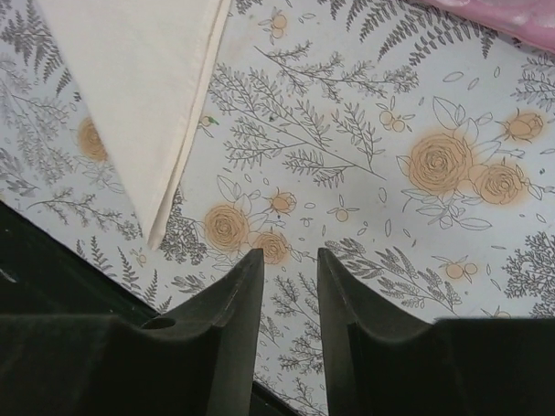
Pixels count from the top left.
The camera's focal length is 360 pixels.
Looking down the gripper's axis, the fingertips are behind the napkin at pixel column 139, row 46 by 21.0 cm.
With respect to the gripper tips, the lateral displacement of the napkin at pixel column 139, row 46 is 12.6 cm to the left.
